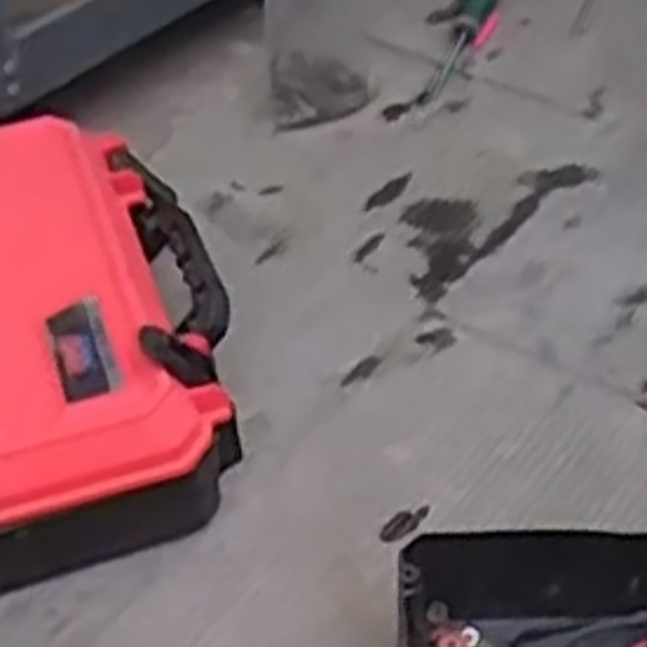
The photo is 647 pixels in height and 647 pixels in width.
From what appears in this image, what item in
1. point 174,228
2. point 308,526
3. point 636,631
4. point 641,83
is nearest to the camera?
point 636,631

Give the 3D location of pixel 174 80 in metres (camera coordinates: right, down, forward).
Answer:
(-0.141, -0.232, 1.333)

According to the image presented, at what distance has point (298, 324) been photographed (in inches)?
40.63

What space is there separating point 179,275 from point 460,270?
0.799 feet

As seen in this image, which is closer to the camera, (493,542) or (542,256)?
(493,542)

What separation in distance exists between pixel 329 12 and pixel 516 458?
508mm

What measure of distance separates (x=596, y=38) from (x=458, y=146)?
8.93 inches

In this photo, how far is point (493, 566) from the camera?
80.4cm

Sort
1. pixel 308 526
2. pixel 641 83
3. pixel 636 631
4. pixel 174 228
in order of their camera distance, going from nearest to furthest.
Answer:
pixel 636 631
pixel 308 526
pixel 174 228
pixel 641 83

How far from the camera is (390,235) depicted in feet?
3.673

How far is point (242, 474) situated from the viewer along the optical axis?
916mm

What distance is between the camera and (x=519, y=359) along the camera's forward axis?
3.271ft

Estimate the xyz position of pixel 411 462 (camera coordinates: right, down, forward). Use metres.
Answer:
(0.059, 0.094, 0.925)

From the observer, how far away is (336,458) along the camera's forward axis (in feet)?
3.072

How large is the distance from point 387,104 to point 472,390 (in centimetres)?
37.6

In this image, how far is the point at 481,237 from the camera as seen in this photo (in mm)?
1108

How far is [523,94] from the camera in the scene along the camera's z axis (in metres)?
1.262

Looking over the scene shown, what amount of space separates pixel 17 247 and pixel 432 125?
1.425 feet

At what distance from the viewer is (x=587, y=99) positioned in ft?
4.093

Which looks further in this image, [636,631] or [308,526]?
[308,526]

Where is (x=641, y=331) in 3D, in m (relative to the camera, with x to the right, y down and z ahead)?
(0.236, 0.006, 1.007)

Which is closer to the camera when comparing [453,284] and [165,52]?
[453,284]

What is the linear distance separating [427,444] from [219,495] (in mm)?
145
